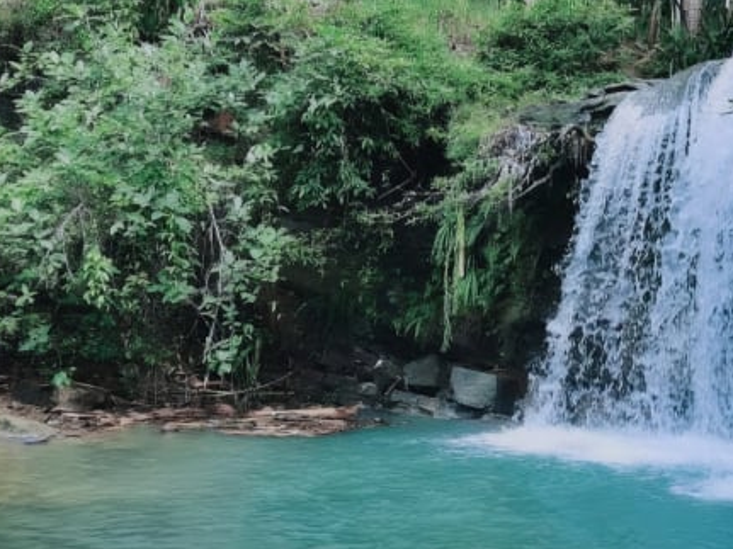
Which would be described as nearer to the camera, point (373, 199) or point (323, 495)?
point (323, 495)

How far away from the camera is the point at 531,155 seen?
9.55m

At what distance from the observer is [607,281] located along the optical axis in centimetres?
956

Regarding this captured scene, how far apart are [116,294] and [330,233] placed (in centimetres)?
258

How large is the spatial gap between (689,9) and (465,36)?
11.5 feet

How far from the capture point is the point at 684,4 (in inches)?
527

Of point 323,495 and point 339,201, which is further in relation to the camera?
point 339,201

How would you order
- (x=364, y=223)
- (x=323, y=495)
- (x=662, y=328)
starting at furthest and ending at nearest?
(x=364, y=223)
(x=662, y=328)
(x=323, y=495)

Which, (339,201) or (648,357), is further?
(339,201)

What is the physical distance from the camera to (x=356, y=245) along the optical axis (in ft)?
35.9

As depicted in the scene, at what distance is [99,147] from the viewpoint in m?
9.15

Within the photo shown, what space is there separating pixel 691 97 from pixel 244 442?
233 inches

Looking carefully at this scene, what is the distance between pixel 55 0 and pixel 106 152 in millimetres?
4575

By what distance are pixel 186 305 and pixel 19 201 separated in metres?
2.50

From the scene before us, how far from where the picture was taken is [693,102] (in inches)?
367

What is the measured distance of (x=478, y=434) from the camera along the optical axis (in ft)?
29.5

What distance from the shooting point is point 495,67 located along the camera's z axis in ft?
39.8

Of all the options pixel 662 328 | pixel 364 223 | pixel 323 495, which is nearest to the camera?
pixel 323 495

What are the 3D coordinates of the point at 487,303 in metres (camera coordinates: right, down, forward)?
(1.38, 0.33, 10.09)

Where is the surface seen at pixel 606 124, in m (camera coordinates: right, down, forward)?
(2.68, -1.67, 9.72)

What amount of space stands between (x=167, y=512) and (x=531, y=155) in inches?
221

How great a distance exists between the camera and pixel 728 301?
839 centimetres

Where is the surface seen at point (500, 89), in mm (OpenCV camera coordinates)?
(1720, -2375, 11236)
